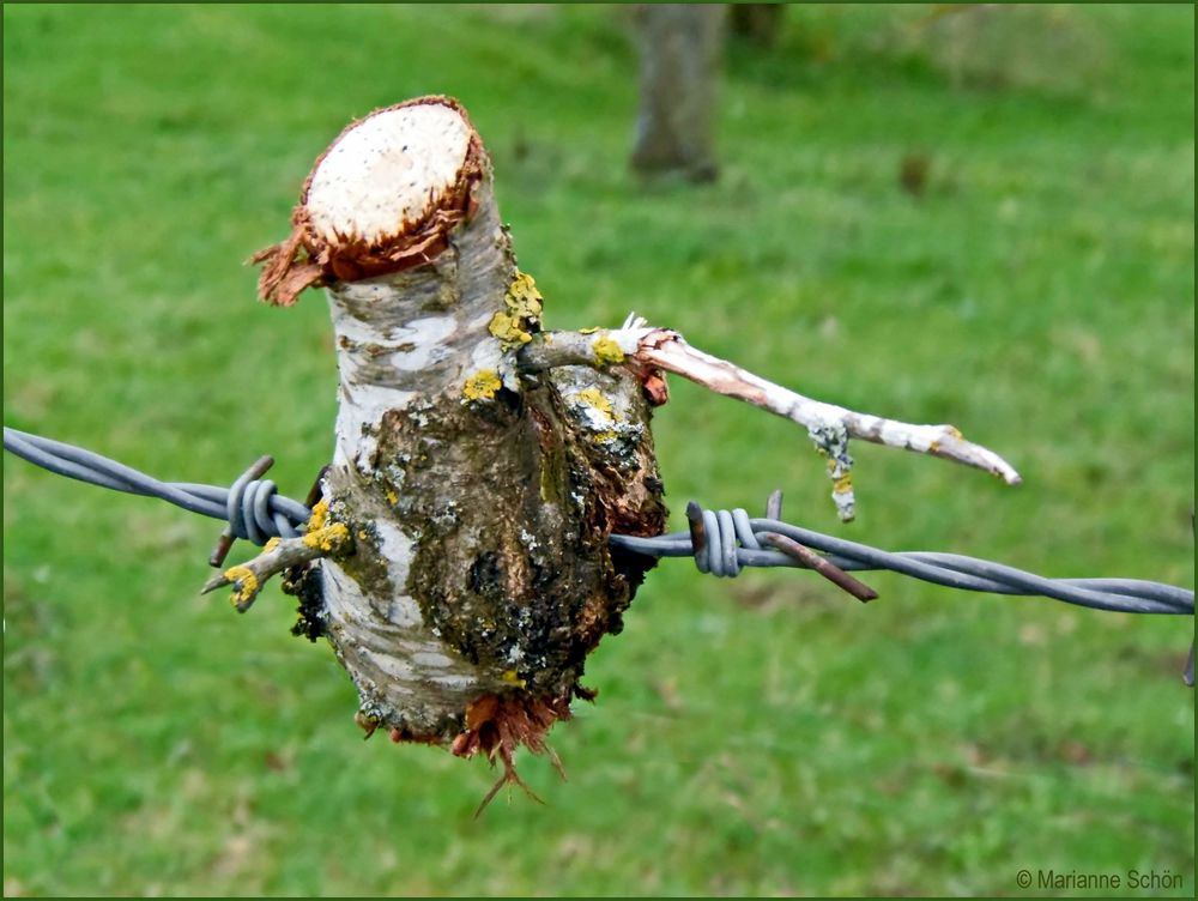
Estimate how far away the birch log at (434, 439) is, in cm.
103.6
